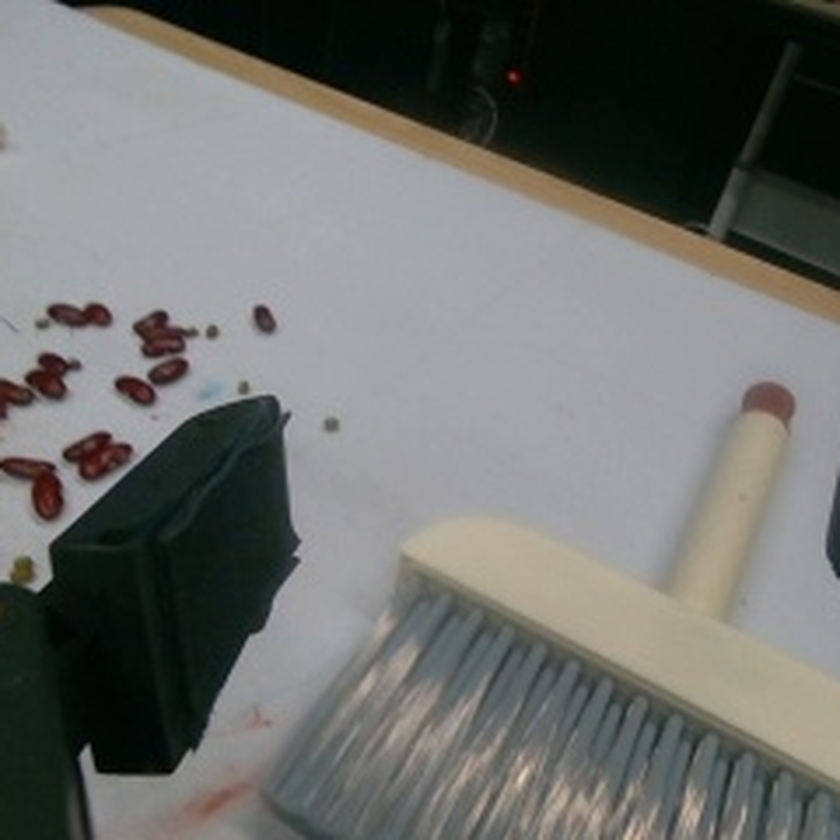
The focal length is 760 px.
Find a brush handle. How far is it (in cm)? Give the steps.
Pixel: (733, 498)
Endpoints: (707, 488), (760, 506)
Size in pixels = √((760 - 707)² + (506 - 488)²) = 56 px
Actual size ≈ 2.0 cm
Depth = focal length × actual size / size in pixels = 760 × 2.0 / 56 = 27.1 cm
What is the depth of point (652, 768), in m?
0.19
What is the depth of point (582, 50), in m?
1.77
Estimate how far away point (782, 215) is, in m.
1.65
